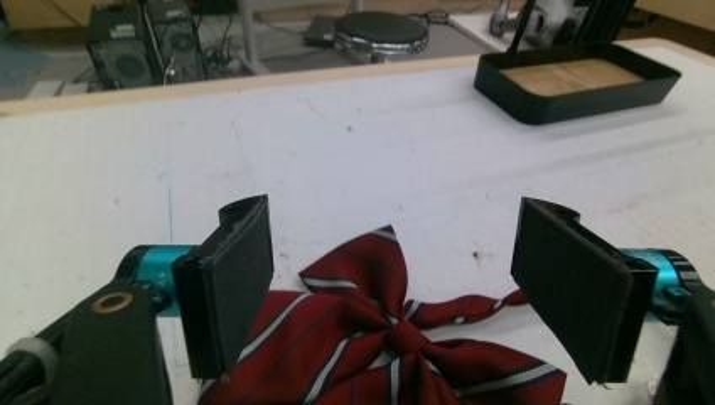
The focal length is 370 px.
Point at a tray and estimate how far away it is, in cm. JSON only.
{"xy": [559, 83], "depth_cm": 39.2}
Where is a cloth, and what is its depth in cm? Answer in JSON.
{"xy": [326, 329], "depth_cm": 17.1}
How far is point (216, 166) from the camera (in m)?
0.272
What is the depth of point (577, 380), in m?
0.172
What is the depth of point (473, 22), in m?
2.594
